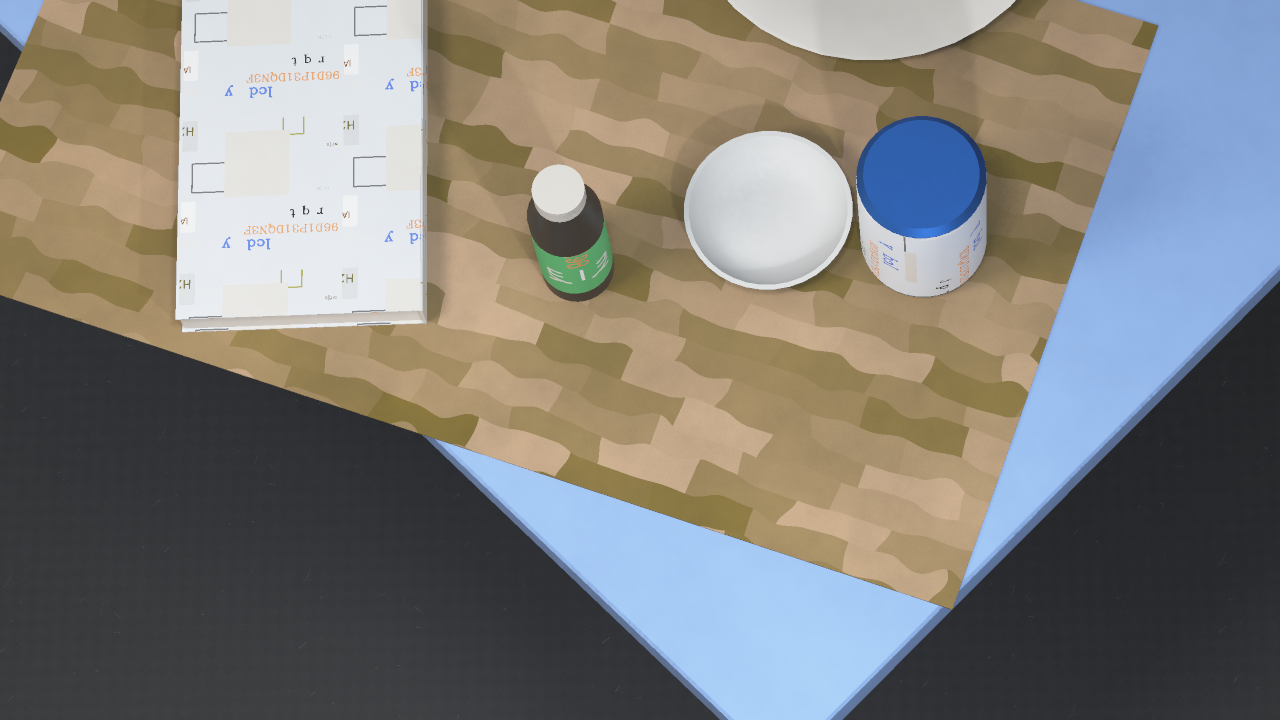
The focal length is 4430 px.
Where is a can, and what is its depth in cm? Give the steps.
Position in the image: (922, 206)
Opposite edges: (858, 206), (986, 206)
Apparent size = 986 - 858 = 128 px
Actual size: about 7.2 cm
Depth = focal length * actual size / apparent size = 4430 * 7.2 / 128 = 249.2 cm
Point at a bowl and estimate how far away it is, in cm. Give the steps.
Position in the image: (768, 210)
Opposite edges: (684, 210), (851, 210)
Apparent size = 851 - 684 = 167 px
Actual size: about 9.8 cm
Depth = focal length * actual size / apparent size = 4430 * 9.8 / 167 = 260.0 cm
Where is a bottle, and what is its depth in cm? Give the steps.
Position in the image: (569, 235)
Opposite edges: (533, 241), (605, 224)
Apparent size = sqrt((605 - 533)^2 + (241 - 224)^2) = 74 px
Actual size: about 4.2 cm
Depth = focal length * actual size / apparent size = 4430 * 4.2 / 74 = 251.4 cm
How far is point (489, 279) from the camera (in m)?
2.627
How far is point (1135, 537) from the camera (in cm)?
322.8
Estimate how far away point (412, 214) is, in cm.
261.8
